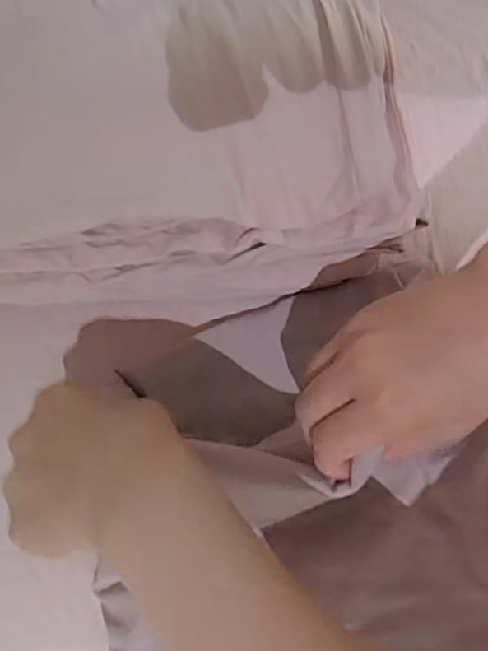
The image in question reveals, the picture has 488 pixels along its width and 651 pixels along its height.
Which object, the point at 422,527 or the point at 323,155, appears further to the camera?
the point at 323,155

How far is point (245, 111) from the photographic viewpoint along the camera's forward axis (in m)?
0.407

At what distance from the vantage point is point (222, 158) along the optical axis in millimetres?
406

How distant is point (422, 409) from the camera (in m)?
0.287

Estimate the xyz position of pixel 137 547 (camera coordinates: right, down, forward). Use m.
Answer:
(-0.043, 0.088, 0.261)

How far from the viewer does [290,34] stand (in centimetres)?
42.1

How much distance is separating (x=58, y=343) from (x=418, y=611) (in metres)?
0.293

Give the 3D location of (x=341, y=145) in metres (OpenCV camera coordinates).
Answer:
(0.067, -0.123, 0.404)

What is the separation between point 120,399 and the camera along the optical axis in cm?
31.2

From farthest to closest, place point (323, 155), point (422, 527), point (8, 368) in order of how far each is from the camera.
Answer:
1. point (8, 368)
2. point (323, 155)
3. point (422, 527)

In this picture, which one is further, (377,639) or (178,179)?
(178,179)

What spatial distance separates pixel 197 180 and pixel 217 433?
0.172m

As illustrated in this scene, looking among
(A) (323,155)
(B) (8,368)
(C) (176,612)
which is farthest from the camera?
(B) (8,368)

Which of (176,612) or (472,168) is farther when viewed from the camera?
(472,168)

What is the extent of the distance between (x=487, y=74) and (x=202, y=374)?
14.11 inches

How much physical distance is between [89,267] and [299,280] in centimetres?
14.8

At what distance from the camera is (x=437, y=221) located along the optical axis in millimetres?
479

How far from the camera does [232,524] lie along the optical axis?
0.866ft

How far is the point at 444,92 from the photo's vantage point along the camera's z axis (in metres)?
0.504

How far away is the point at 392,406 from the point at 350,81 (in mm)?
241

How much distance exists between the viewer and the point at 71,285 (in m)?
0.407

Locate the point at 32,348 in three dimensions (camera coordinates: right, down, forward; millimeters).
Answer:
(-156, 15, 457)

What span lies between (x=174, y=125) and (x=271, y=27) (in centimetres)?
10.7
